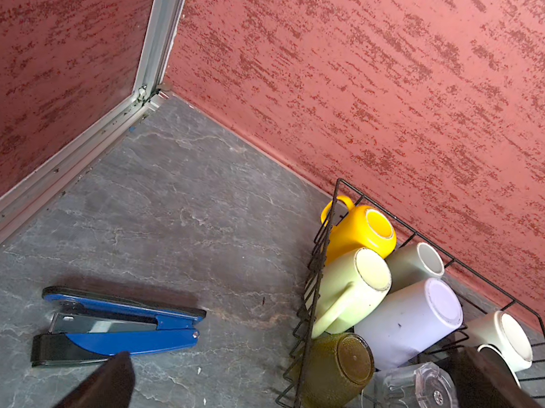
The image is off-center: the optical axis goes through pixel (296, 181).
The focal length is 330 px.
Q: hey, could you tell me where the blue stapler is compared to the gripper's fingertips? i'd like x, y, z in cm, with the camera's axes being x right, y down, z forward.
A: (-18.7, 8.1, 22.7)
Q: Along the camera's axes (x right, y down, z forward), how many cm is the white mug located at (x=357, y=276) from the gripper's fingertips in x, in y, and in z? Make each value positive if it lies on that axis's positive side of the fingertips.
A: (7.7, 5.4, 29.8)
